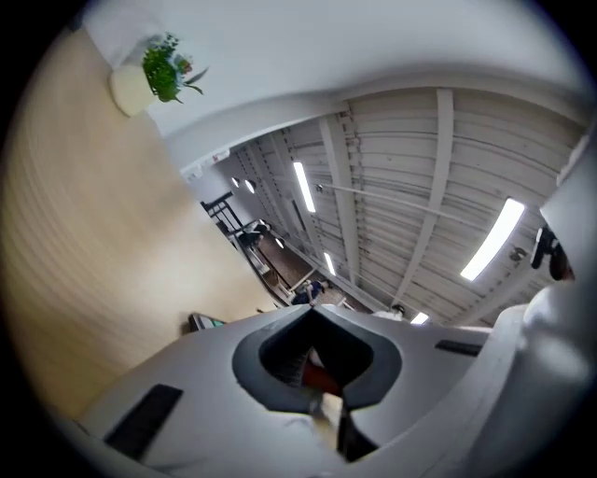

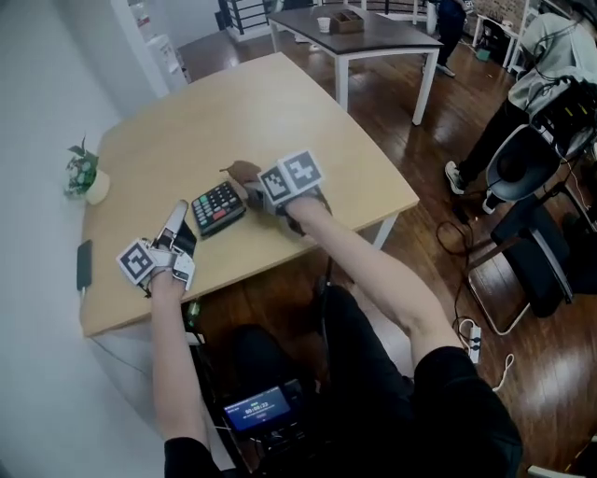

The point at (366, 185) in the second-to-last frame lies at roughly 2.40 metres from the camera.
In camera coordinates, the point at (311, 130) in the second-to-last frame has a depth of 2.48 metres.
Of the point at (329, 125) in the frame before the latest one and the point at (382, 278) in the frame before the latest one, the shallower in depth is the point at (329, 125) in the frame before the latest one.
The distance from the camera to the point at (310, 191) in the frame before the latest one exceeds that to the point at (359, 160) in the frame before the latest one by 0.76 metres.
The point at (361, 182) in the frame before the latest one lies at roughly 2.45 metres from the camera.
